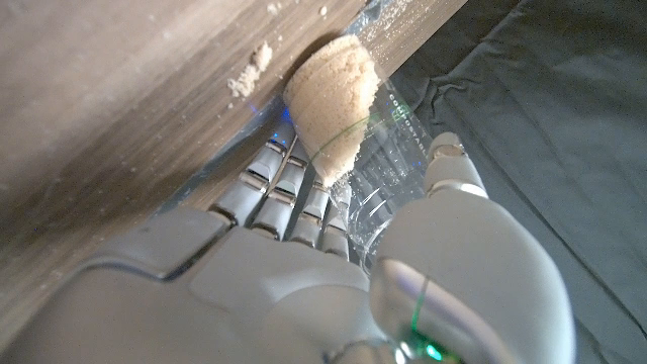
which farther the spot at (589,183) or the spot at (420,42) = spot at (589,183)
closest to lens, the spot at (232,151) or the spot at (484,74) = spot at (232,151)
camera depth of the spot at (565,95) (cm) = 45.0
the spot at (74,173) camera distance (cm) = 7.5
